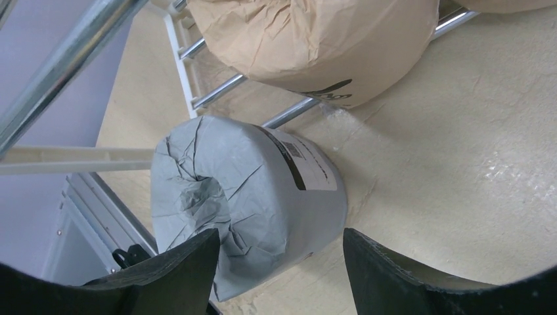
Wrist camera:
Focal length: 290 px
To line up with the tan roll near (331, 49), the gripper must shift right.
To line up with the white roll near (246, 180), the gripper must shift left.
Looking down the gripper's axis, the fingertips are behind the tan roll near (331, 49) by 16 mm.
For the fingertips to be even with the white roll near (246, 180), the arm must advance 20 mm.
